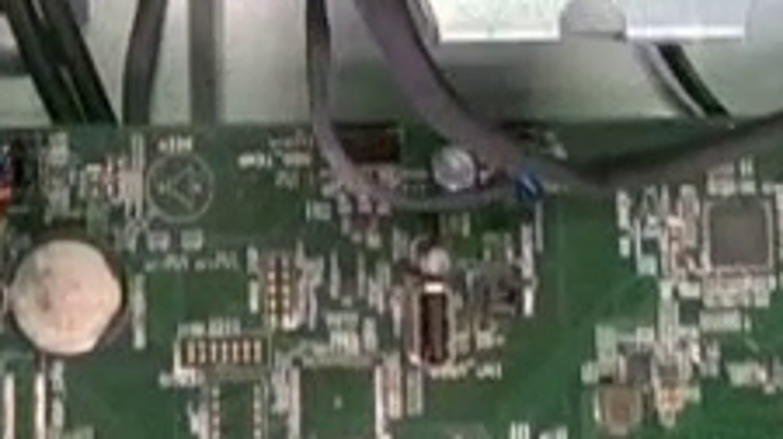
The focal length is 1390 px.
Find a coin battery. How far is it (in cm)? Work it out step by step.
Position in the image: (71, 290)
Edges: (26, 336), (102, 259)
Size in pixels = sqrt((102 - 26)**2 + (336 - 259)**2) = 108 px
Real size ~ 1.9 cm
Distance = focal length * real size / size in pixels = 1390 * 1.9 / 108 = 24.5 cm
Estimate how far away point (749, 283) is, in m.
0.25
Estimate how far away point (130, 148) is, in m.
0.26
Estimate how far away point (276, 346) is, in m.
0.25
